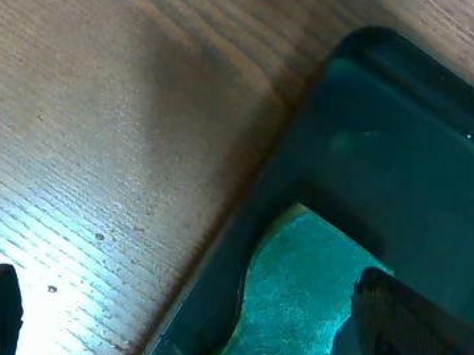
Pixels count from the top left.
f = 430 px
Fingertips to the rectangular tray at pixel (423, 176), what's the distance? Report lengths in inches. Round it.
Around 9 inches, I'd say.

